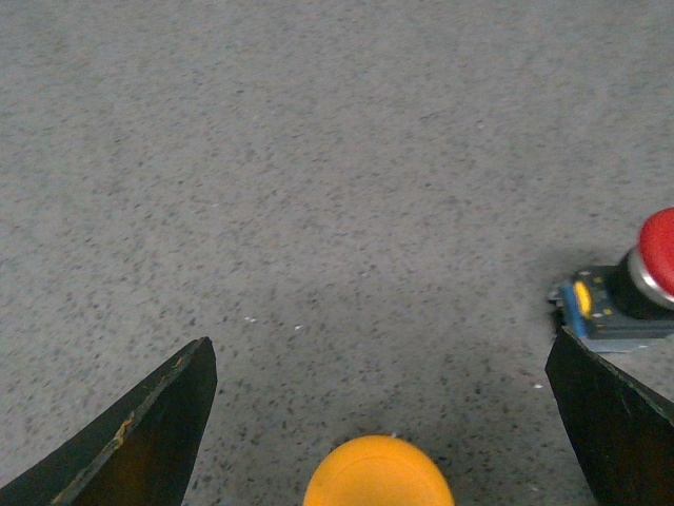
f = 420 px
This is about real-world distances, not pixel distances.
| the spot at 666,246 / the spot at 123,269 distance | 0.23m |
| red button pixel | 637,300 |
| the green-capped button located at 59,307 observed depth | Not in frame |
